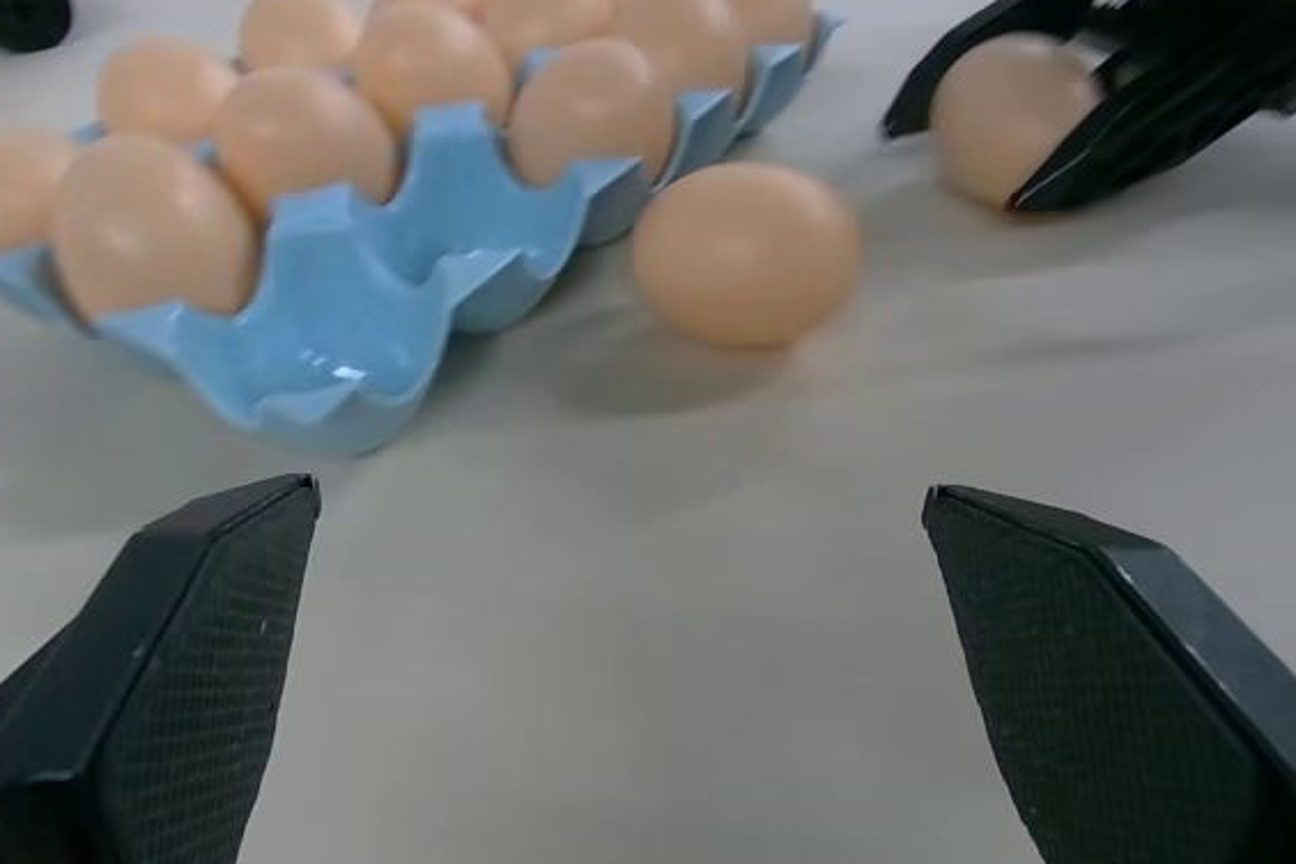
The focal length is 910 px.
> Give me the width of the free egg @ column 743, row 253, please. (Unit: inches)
Looks like 2 in.
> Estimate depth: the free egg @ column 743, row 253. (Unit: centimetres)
The free egg @ column 743, row 253 sits about 19 cm away.
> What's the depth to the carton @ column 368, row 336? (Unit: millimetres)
It's roughly 193 mm from the lens.
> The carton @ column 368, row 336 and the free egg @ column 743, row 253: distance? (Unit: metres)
About 0.08 m apart.
